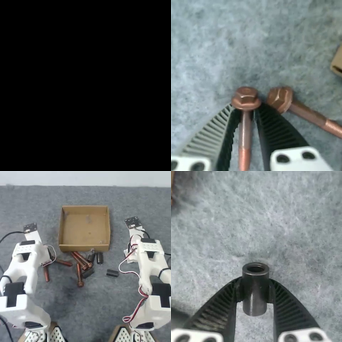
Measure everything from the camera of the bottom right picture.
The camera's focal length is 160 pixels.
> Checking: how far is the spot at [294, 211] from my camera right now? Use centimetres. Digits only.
12.2
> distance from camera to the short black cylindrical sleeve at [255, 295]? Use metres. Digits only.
0.111
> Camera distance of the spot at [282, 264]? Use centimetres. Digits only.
13.2
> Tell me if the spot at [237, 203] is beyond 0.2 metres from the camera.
No
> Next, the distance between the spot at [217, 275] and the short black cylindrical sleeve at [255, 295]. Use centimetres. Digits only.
4.0
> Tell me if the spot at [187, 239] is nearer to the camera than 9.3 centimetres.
No
